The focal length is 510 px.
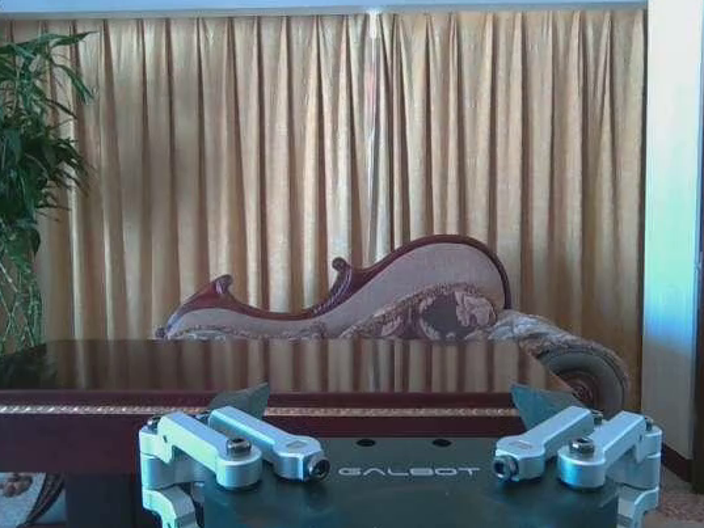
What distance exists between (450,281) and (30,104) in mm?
2145

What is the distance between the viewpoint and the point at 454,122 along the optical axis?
2.987m

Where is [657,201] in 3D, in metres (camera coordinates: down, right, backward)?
(-0.304, 1.473, -2.426)

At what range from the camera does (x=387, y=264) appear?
2490 mm

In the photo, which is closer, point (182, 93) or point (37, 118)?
point (37, 118)

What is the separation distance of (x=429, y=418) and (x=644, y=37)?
2.998 meters

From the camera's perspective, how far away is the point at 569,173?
9.716 ft

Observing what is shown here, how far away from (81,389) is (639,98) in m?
3.118

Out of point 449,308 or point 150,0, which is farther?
point 150,0

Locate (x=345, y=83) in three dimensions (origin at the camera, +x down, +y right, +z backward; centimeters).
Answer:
(-103.9, -3.7, -296.8)

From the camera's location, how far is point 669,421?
7.480 feet

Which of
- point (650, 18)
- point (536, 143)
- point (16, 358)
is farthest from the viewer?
point (536, 143)

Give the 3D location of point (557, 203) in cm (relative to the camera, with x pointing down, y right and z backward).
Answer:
(-35.6, 121.3, -299.5)

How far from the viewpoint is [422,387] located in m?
0.891

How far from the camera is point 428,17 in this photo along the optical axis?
9.762ft

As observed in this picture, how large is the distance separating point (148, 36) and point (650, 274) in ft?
9.969

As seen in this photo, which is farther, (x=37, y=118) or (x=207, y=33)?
(x=207, y=33)

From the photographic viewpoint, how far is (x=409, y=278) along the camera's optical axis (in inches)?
94.89

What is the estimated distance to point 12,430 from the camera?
2.979ft

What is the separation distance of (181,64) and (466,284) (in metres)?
2.102

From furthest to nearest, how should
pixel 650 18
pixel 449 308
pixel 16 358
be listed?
pixel 650 18
pixel 449 308
pixel 16 358

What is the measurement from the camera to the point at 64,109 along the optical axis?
101.88 inches

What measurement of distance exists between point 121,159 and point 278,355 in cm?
242.0
